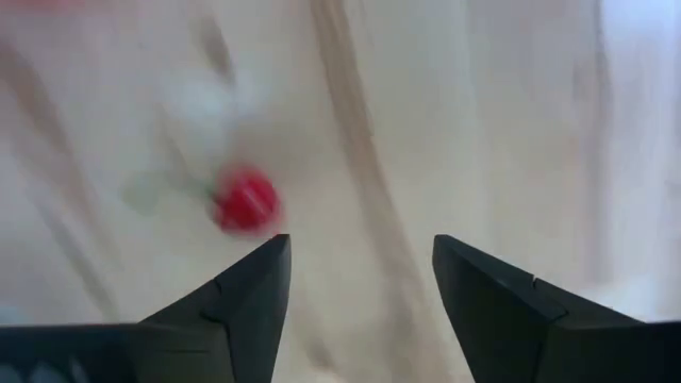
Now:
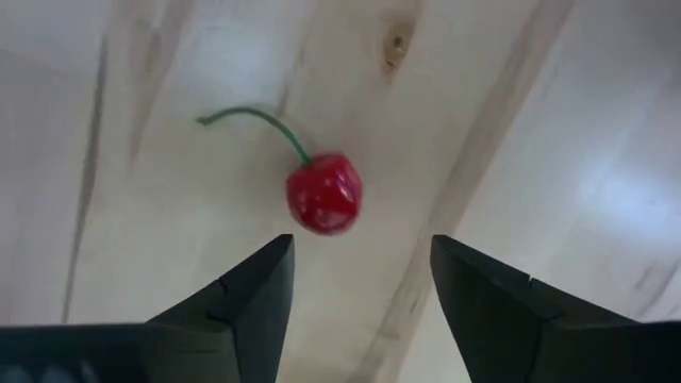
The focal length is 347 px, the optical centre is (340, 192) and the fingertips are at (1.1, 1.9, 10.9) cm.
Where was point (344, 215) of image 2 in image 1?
[267, 215]
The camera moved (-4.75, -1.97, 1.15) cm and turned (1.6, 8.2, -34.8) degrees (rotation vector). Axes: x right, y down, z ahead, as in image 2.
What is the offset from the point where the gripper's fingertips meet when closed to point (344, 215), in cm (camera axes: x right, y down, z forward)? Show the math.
Match in image 1: (267, 215)
Lens distortion: small
Corrected for the turn = (267, 215) rotated by (-1.6, -8.2, 34.8) degrees = (213, 162)
Disparity in x = 213 − 344 = -131 px
Pixels from centre = 213 − 340 = -127 px
Depth = (focal length × move right − pixels from centre × move ahead) / disparity = (347 × (-4.75) − (-127) × 1.15) / (-131) = (-1648.25 − (-146.05)) / (-131) = -1502.2 / (-131) = 11.5 cm
Right of the camera = (x − centre x) × depth / focal length = (344 − 340) × 11.5 / 347 = 0.1 cm
Down from the camera = (y − centre y) × depth / focal length = (215 − 192) × 11.5 / 347 = 0.8 cm
Offset = (right, down, depth) − fingertips = (0.1, 0.8, 11.5) − (1.1, 1.9, 10.9) = (-1.0, -1.1, 0.6) cm
Would closing now pinch that exact spot? maybe
